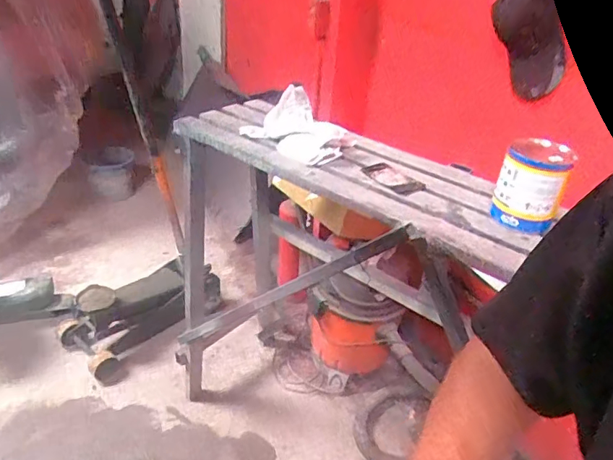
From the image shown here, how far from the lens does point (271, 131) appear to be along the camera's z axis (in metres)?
1.094

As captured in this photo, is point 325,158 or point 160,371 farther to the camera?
point 160,371

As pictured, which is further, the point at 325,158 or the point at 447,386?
the point at 325,158

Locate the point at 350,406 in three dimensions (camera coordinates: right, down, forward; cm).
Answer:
(14.3, 57.4, 160.1)

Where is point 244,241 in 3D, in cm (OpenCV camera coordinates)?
(-29.0, 5.3, 230.7)

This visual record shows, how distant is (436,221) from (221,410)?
40.68 inches

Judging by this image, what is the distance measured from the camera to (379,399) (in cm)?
161.5

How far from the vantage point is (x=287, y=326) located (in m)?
1.848

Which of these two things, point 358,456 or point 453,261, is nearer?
point 453,261

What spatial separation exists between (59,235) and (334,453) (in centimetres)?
152.8

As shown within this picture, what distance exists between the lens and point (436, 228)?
0.841 metres

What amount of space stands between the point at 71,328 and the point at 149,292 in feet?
0.968

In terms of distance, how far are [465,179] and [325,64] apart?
41.68 inches

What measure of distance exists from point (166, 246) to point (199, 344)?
0.788 meters

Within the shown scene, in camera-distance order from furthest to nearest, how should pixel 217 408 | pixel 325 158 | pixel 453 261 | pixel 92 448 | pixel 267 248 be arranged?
1. pixel 267 248
2. pixel 217 408
3. pixel 92 448
4. pixel 325 158
5. pixel 453 261

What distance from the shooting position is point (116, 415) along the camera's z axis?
59.41 inches

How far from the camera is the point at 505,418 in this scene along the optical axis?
0.403 m

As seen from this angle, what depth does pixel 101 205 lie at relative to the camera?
7.467 ft

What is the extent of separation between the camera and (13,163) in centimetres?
198.1

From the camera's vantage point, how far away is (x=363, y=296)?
152.3cm

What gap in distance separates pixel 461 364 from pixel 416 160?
2.207 ft

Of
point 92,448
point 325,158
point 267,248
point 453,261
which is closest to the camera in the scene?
point 453,261

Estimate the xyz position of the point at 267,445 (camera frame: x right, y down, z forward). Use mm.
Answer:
(-115, 641, 1459)
